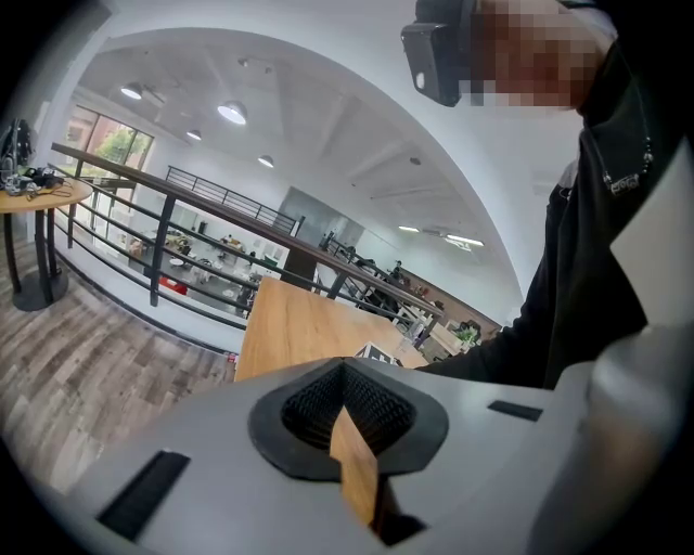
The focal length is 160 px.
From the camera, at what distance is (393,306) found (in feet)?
7.067

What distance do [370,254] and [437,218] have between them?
249.8 cm

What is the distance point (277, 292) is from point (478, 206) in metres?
1.537

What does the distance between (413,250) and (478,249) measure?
2177 millimetres

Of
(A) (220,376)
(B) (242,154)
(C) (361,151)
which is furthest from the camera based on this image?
(B) (242,154)

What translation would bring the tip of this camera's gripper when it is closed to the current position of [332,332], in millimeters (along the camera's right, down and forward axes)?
(-61, 167, 548)

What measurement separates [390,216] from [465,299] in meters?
3.648

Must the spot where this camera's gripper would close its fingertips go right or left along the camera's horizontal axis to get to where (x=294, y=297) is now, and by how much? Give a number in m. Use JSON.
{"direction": "left", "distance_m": 0.246}

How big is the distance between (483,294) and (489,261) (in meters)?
0.822

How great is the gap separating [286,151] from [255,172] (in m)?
1.110

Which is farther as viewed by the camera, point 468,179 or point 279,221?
point 279,221

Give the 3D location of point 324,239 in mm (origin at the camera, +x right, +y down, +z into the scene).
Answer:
(-705, -1377, 5544)

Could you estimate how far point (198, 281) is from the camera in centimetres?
387.9

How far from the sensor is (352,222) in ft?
18.199

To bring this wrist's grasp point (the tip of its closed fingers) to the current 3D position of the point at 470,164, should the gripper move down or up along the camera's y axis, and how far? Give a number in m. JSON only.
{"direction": "up", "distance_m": 0.852}

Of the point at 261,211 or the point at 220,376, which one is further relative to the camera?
the point at 261,211

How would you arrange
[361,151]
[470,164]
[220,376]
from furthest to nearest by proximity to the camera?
1. [361,151]
2. [470,164]
3. [220,376]

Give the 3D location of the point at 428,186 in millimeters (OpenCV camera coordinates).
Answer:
(1718, -1894, 2908)

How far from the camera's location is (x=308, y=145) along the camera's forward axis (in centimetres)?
371.8

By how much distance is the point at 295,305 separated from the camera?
698mm

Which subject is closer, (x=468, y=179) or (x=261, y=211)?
(x=468, y=179)

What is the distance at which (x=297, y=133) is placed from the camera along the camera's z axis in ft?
10.690

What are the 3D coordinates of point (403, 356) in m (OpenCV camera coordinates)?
(0.272, 0.359, 0.697)

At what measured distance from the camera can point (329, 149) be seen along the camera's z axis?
140.30 inches

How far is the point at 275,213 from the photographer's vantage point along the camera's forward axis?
465.2 centimetres

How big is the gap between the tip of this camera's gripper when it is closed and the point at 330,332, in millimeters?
568

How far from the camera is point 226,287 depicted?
4.332 metres
